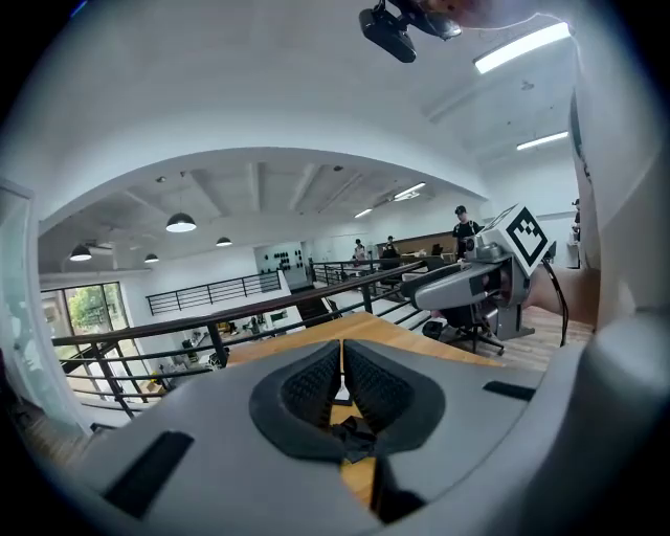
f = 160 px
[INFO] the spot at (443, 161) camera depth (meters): 2.15
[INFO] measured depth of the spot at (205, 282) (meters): 5.61
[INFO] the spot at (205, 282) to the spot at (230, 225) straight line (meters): 2.66
